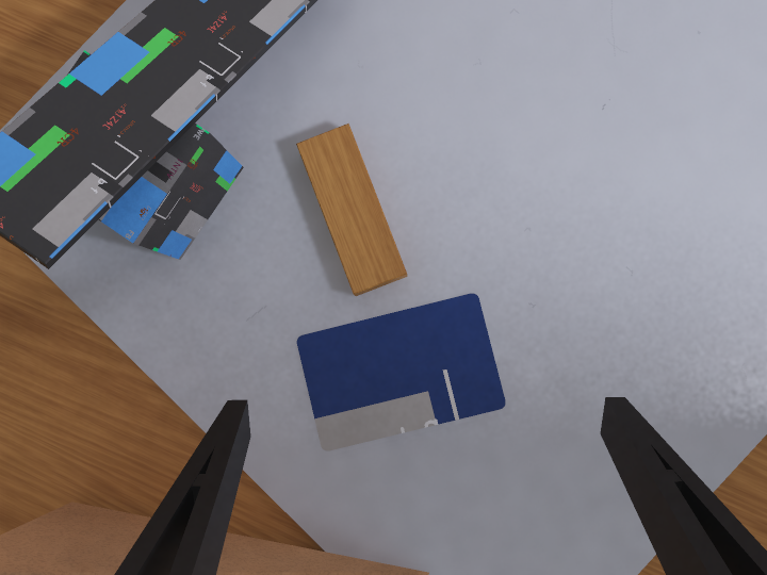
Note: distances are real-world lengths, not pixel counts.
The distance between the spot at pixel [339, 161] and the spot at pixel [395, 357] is 9.2 cm.
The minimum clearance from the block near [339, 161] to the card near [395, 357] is 1.1 cm.
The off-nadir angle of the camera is 5°.
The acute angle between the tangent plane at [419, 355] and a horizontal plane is 0°.
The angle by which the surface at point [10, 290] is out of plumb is 90°.
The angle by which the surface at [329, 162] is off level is 0°.
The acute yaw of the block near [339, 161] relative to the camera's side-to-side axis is 69°.
